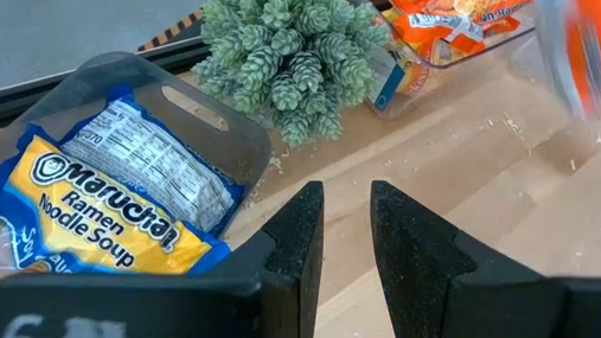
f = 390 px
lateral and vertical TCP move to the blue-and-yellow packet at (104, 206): left: 12.9 centimetres, down: 6.3 centimetres
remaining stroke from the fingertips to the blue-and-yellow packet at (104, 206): 9.6 centimetres
